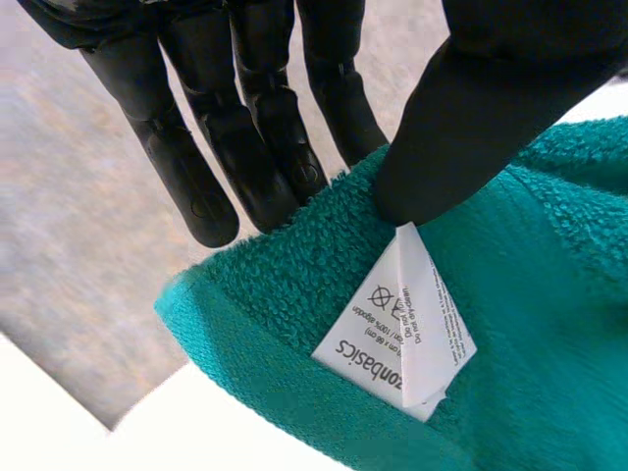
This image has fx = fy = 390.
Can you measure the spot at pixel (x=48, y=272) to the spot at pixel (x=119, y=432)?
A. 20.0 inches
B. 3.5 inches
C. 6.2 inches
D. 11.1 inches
D

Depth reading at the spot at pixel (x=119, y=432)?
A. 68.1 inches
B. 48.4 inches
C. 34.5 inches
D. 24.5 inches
D

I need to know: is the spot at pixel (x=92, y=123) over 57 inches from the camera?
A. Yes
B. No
B

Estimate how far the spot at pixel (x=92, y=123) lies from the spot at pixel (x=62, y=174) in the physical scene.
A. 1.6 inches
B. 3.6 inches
B

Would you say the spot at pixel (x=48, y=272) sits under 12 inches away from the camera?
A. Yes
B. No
B

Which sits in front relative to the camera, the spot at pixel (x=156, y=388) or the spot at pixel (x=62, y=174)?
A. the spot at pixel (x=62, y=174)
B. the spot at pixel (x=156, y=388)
A

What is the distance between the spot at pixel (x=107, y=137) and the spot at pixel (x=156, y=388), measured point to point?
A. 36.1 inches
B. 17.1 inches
B

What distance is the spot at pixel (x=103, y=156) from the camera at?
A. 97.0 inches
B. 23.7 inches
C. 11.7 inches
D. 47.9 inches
B

